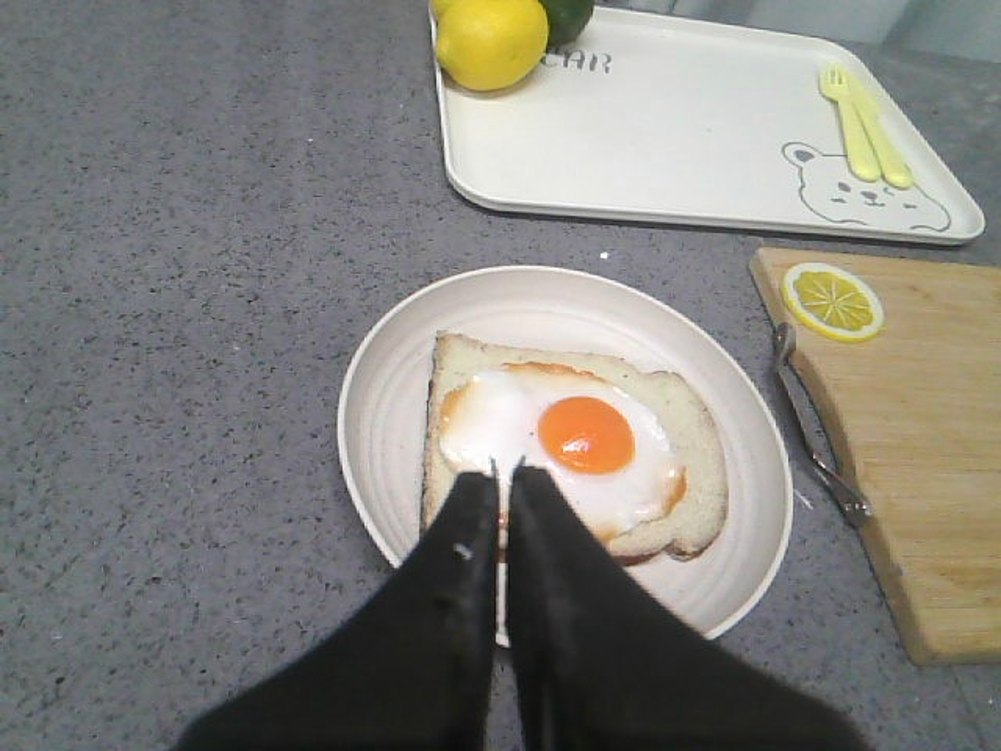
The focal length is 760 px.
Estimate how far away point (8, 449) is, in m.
0.302
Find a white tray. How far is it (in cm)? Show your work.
Location: (676, 121)
Endpoints: (439, 101), (919, 136)
Span in pixels = √((919 − 439)² + (136 − 101)²) = 481 px
Real span ≈ 37.0 cm
Depth = focal length × real span / span in pixels = 760 × 37.0 / 481 = 58.5 cm
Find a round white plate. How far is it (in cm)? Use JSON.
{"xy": [520, 305], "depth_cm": 39.0}
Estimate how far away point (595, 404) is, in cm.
33.5
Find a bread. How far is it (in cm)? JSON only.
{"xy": [682, 532], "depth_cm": 31.6}
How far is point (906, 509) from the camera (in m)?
0.349
